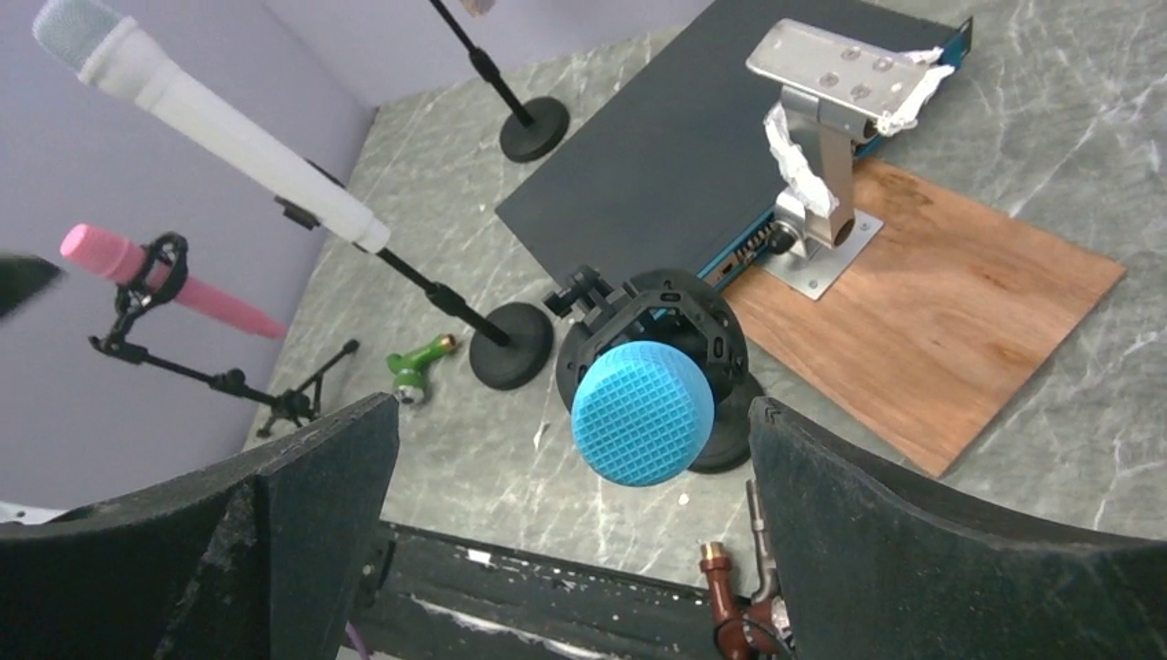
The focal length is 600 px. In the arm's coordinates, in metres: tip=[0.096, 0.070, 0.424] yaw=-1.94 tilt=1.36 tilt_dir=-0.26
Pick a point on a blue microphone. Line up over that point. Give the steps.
Blue microphone: at (658, 388)
Going straight down, the gripper lands at: (610, 426)
Gap right in the image ≈ 0.014 m
Gap up in the image ≈ 0.010 m
Image right, in the arm's axes = (cos(yaw), sin(yaw)) = (cos(-1.94), sin(-1.94)) = (-0.361, -0.933)
Image up, in the arm's axes = (-sin(yaw), cos(yaw)) = (0.933, -0.361)
Move = gap right · image right + gap up · image up = 0.014 · (-0.361, -0.933) + 0.010 · (0.933, -0.361) = (0.004, -0.017) m
Goal = tip + move = (0.096, 0.070) + (0.004, -0.017) = (0.100, 0.053) m
Length of the move = √(0.004² + (-0.017)²) = 0.017 m
Already lined up (within 0.02 m)? 0.017 < 0.02, so yes
